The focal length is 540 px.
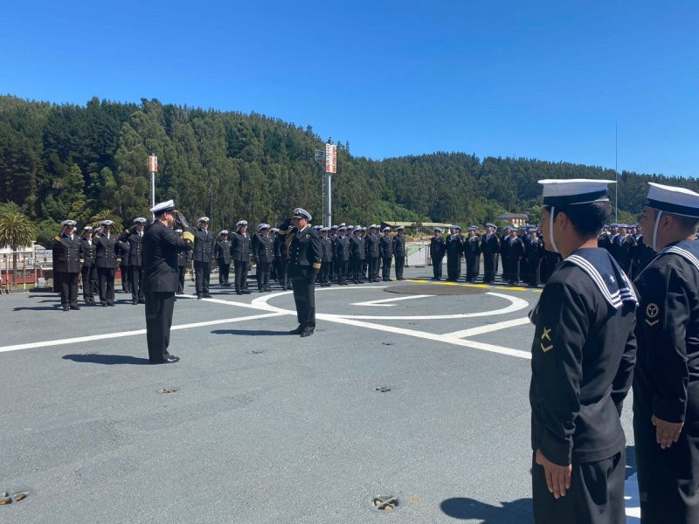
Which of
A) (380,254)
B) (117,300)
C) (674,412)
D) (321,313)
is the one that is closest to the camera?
(674,412)

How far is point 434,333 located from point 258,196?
228 ft

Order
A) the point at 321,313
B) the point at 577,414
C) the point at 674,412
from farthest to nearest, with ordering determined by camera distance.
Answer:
the point at 321,313, the point at 674,412, the point at 577,414

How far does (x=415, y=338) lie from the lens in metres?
8.64

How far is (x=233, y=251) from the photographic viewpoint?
50.3 feet

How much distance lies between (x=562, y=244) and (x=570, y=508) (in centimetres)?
114

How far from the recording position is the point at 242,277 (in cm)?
1521

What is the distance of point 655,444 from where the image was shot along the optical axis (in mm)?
2900

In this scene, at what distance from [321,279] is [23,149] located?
249ft

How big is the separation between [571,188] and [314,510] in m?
2.45

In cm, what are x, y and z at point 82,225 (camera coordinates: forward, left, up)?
(6350, 3146, 427)

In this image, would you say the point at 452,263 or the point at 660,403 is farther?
the point at 452,263

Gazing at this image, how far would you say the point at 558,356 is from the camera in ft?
7.22

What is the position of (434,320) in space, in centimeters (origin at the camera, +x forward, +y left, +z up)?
(1033, -163, -113)

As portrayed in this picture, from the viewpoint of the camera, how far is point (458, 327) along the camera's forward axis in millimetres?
9586

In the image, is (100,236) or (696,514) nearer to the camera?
(696,514)

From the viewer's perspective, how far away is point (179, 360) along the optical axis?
7.17 m

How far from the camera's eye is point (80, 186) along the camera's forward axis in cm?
7738

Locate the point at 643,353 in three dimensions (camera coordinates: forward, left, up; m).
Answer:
(2.88, -1.57, -0.49)

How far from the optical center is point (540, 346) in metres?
2.29

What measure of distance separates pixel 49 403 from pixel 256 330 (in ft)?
13.6

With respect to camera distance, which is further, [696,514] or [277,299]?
[277,299]

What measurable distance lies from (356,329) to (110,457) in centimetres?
559
